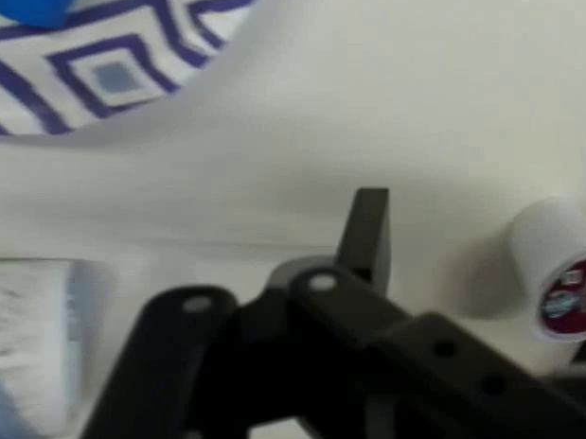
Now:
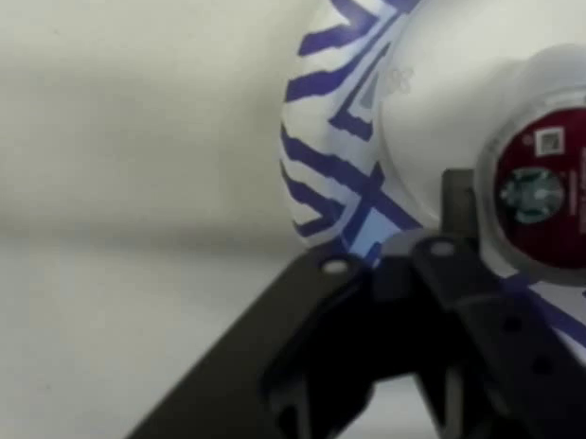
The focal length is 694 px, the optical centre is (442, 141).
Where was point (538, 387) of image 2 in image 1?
on the gripper
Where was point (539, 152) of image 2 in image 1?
moved
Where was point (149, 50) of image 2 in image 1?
out of view
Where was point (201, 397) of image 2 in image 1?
on the gripper
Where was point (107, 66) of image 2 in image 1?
out of view
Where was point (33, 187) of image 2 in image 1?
out of view
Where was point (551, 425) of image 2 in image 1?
on the gripper
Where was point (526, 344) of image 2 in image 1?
on the gripper
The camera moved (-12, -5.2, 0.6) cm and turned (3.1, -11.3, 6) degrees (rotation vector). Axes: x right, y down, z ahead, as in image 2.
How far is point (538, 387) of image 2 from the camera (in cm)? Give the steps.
Same point in image 1: it moves with the camera, so can't triangulate
Depth by eye ≈ 8.3 cm
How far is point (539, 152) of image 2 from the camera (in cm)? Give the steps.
Same point in image 1: it moved, so can't triangulate
Depth by eye ≈ 14.2 cm
